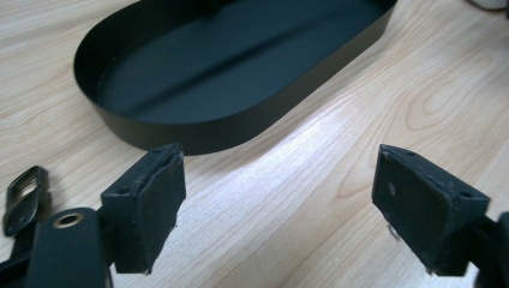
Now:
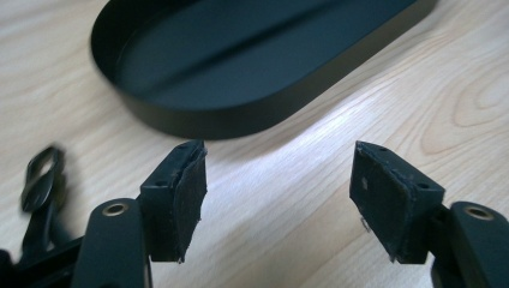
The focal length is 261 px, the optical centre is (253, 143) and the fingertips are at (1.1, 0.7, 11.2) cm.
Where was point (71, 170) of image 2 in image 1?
[56, 189]
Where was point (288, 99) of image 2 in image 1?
[266, 111]
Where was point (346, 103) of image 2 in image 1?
[316, 115]
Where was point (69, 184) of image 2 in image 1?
[54, 202]
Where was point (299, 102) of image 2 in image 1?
[276, 115]
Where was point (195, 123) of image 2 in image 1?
[178, 138]
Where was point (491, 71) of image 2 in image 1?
[433, 83]
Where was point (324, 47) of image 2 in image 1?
[294, 67]
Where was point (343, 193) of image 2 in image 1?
[319, 194]
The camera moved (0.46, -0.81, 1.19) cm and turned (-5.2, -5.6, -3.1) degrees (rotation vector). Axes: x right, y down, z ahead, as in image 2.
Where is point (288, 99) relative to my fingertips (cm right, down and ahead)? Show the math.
In image 1: (266, 111)
Lens distortion: small
Without the rotation = (266, 111) rotated by (5.2, 5.6, 3.1) degrees = (295, 88)
Disparity in y = 88 − 99 = -11 px
Pixels from centre = 88 − 143 = -55 px
Depth = (focal length × move down − pixels from centre × move ahead) / disparity = (261 × (-0.81) − (-55) × 1.19) / (-11) = (-211.41 − (-65.45)) / (-11) = -145.96 / (-11) = 13.3 cm
Right of the camera = (x − centre x) × depth / focal length = (288 − 253) × 13.3 / 261 = 1.8 cm
Down from the camera = (y − centre y) × depth / focal length = (99 − 143) × 13.3 / 261 = -2.2 cm
Offset = (right, down, depth) − fingertips = (1.8, -2.2, 13.3) − (1.1, 0.7, 11.2) = (0.7, -2.9, 2.1) cm
If I closed now, would that point be between the fingertips? no
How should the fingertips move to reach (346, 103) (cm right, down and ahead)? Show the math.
In image 1: (316, 115)
Lens distortion: small
Without the rotation = (316, 115) rotated by (5.2, 5.6, 3.1) degrees = (347, 94)
Disparity in y = 94 − 103 = -9 px, too small to triangulate
Depth ≈ 16.2 cm
Right of the camera = (x − centre x) × depth / focal length = (346 − 253) × 16.2 / 261 = 5.8 cm
Down from the camera = (y − centre y) × depth / focal length = (103 − 143) × 16.2 / 261 = -2.5 cm
Offset = (right, down, depth) − fingertips = (5.8, -2.5, 16.2) − (1.1, 0.7, 11.2) = (4.7, -3.2, 5.0) cm
If I closed now, would that point be between the fingertips? no
